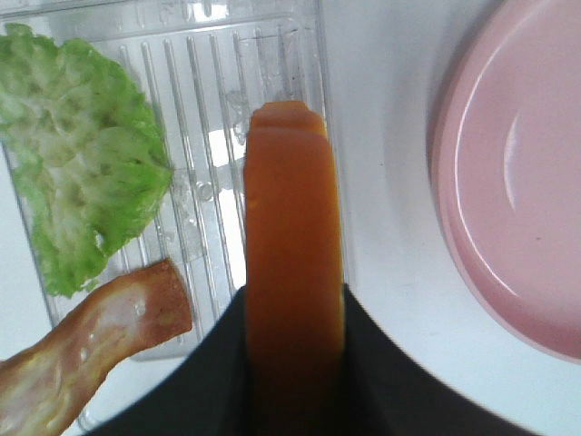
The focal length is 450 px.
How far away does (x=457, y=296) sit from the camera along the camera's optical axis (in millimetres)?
251

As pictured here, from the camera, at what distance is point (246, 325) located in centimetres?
9.2

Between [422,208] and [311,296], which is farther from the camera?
[422,208]

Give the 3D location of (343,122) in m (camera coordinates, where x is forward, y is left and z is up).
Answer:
(0.230, -0.028, 0.039)

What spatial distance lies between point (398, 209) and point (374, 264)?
3.4 centimetres

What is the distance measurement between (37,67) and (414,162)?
0.180 m

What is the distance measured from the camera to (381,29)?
0.219 m

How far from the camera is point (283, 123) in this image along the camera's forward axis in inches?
3.96

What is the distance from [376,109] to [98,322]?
17.6 centimetres

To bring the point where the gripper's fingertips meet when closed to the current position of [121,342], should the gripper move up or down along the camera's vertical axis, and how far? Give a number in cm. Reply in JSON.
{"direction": "down", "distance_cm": 4.5}

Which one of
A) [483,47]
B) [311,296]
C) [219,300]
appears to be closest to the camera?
[311,296]

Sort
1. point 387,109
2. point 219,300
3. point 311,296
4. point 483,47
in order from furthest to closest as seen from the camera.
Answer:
point 219,300 > point 387,109 > point 483,47 > point 311,296

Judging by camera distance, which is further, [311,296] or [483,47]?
[483,47]

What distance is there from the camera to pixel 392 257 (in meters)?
0.246

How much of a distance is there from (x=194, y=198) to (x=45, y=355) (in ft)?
0.317

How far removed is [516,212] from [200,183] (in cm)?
16.6

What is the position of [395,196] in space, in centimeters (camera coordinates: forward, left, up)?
(23.9, -5.7, 0.1)

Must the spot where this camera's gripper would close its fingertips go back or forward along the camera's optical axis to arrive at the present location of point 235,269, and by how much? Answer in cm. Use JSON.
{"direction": "forward", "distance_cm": 12.5}

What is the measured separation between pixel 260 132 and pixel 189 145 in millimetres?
145

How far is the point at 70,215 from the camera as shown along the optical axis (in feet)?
0.688

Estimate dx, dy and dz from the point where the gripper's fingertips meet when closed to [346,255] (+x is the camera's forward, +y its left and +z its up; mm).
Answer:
(125, -32, 0)

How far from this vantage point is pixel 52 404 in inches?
7.47

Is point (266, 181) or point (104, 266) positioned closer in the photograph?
point (266, 181)

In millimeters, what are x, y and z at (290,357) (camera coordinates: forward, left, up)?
(82, 0, -29)

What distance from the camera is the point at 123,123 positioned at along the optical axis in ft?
0.710

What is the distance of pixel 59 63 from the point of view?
0.195 m

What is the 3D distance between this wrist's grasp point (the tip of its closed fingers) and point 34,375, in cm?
12.7
